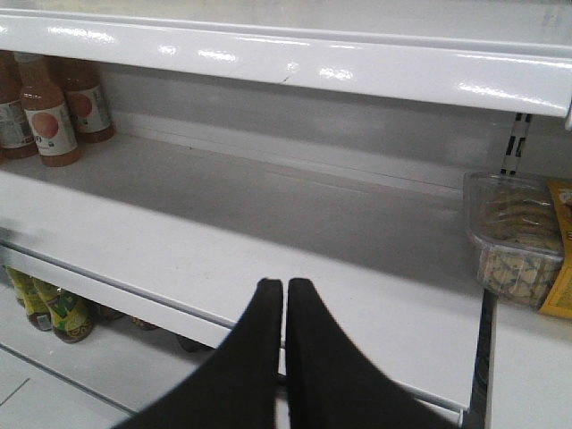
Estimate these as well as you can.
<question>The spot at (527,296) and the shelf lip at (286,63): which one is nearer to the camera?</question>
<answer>the shelf lip at (286,63)</answer>
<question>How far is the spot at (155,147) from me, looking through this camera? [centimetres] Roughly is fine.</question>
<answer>approximately 85 centimetres</answer>
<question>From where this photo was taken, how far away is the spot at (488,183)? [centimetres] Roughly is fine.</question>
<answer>approximately 53 centimetres</answer>
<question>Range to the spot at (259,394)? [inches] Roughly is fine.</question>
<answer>approximately 3 inches</answer>
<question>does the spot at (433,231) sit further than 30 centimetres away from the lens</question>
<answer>yes</answer>
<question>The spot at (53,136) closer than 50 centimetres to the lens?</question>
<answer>no</answer>
